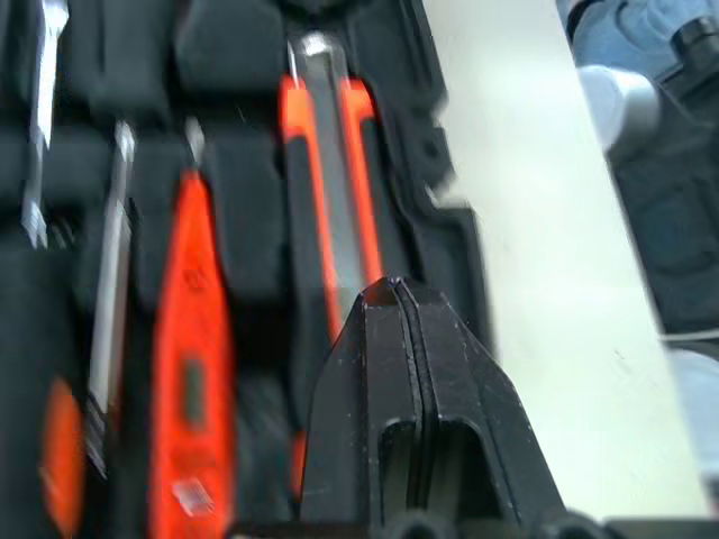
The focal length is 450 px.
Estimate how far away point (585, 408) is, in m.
0.14
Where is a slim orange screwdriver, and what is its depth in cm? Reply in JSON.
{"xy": [185, 338], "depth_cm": 10.9}
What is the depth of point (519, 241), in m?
0.16
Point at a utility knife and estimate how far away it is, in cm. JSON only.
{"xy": [327, 215], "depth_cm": 12.4}
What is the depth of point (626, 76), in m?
0.32
